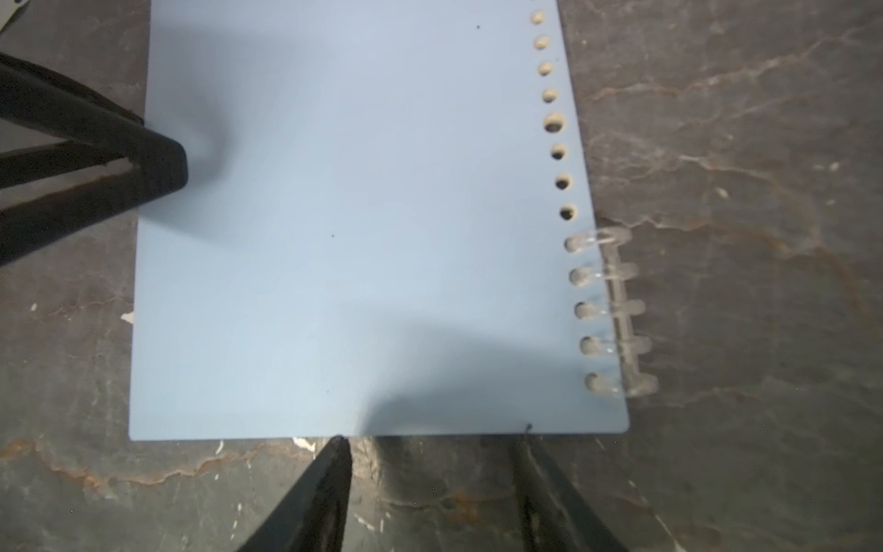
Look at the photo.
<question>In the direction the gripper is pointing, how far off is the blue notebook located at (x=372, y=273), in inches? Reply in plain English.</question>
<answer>Projected onto the approach axis, the distance from the fingertips to the blue notebook located at (x=372, y=273) comes to 1.4 in.</answer>
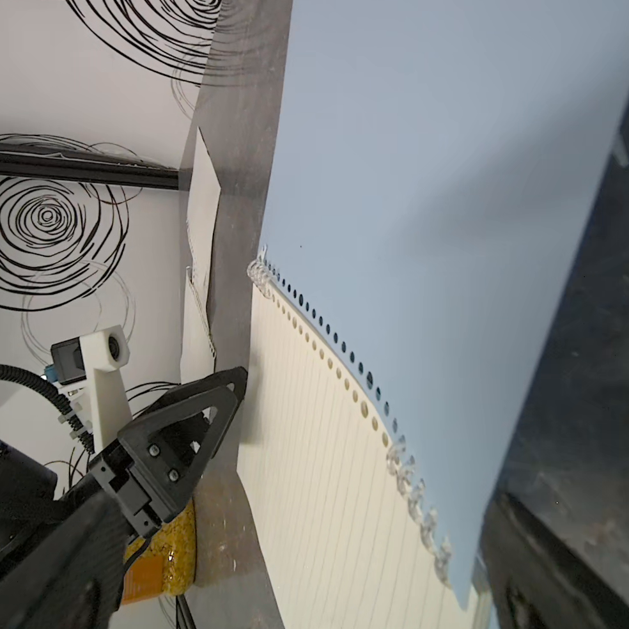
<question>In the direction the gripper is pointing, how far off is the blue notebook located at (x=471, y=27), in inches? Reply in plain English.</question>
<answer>Projected onto the approach axis, the distance from the fingertips to the blue notebook located at (x=471, y=27) comes to 3.5 in.</answer>
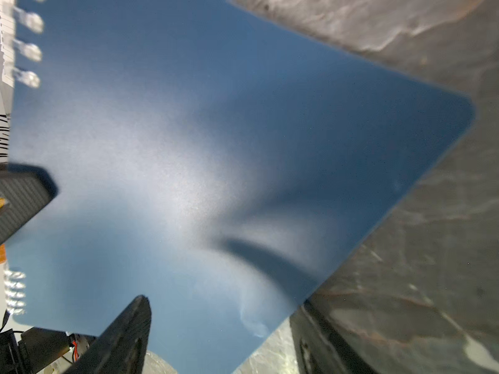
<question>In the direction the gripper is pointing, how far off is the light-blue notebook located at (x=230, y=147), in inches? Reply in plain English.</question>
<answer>Projected onto the approach axis, the distance from the fingertips to the light-blue notebook located at (x=230, y=147) comes to 0.6 in.</answer>
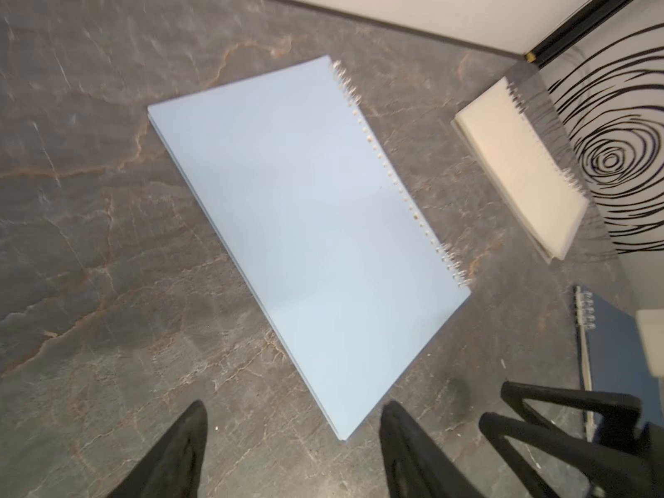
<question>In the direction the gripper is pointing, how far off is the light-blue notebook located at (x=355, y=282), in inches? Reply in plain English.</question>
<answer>Projected onto the approach axis, the distance from the fingertips to the light-blue notebook located at (x=355, y=282) comes to 5.4 in.</answer>
